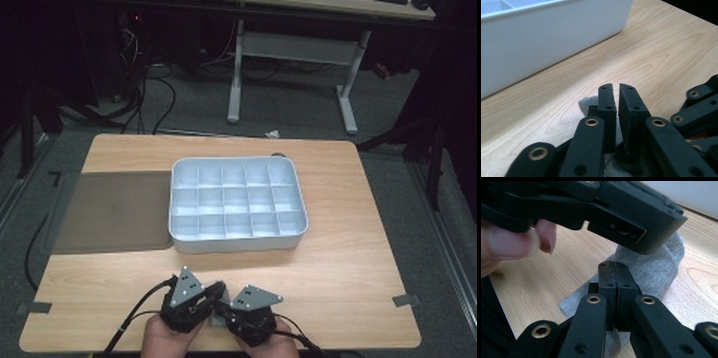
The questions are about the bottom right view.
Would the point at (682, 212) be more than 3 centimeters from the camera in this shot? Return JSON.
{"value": true}
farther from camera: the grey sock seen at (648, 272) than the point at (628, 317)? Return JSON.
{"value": true}
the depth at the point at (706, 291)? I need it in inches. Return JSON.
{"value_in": 4.8}
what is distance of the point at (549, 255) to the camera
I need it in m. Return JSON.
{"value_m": 0.161}
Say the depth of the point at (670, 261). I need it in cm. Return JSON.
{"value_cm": 11.4}
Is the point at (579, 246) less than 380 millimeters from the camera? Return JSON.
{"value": true}
